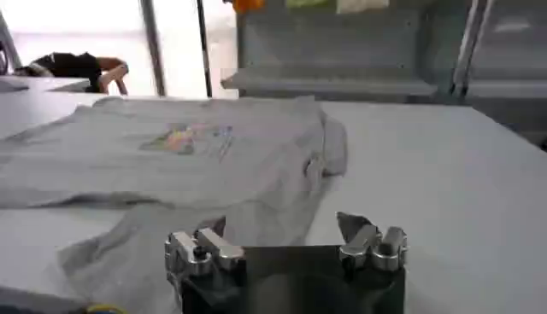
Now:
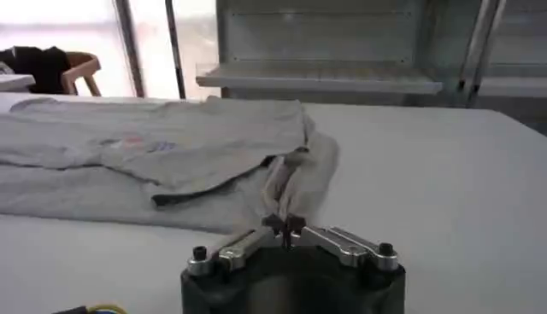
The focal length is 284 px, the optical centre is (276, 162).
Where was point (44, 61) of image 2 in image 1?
[77, 65]
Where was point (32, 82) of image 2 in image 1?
[88, 84]
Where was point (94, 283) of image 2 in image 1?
[216, 196]
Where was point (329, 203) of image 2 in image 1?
[345, 162]
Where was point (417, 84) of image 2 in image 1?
[415, 86]
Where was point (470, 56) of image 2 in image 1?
[459, 63]
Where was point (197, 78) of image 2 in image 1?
[222, 81]
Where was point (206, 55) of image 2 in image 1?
[224, 59]
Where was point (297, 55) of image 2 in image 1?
[308, 60]
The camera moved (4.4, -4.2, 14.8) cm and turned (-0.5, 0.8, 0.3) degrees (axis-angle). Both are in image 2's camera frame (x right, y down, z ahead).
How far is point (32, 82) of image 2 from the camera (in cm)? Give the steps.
Match in image 1: (88, 84)
Lens distortion: small
Corrected for the turn = (88, 84) rotated by (0.5, -0.8, -0.3) degrees = (81, 82)
Shift in x = 81 - 32 = 49 px
Pixels from centre = 81 - 276 = -195 px
Depth = (focal length * move right - pixels from centre * move ahead) / shift = (284 * 4.4 - (-195) * 14.8) / 49 = (1249.6 - (-2886)) / 49 = 4135.6 / 49 = 84.4 cm
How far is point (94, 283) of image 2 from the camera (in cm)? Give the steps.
Match in image 1: (216, 196)
Lens distortion: small
Corrected for the turn = (216, 196) rotated by (0.5, -0.8, -0.3) degrees = (212, 194)
Shift in x = 212 - 94 = 118 px
Pixels from centre = 212 - 276 = -64 px
Depth = (focal length * move right - pixels from centre * move ahead) / shift = (284 * 4.4 - (-64) * 14.8) / 118 = (1249.6 - (-947.2)) / 118 = 2196.8 / 118 = 18.6 cm
